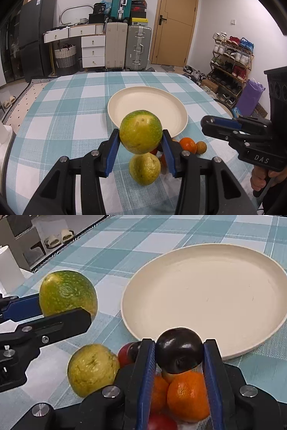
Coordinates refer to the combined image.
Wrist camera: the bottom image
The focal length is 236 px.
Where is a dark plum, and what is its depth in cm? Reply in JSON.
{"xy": [179, 350], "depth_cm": 11.5}
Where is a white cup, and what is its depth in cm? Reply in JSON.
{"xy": [6, 269], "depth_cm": 56.8}
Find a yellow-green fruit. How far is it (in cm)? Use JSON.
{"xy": [93, 369], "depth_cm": 19.0}
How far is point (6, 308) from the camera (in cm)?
16.6
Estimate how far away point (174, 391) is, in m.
0.17
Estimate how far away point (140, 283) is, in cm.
32.0
